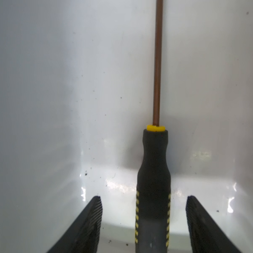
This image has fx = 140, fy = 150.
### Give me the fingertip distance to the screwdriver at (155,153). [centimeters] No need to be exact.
I'd put it at 3 cm.

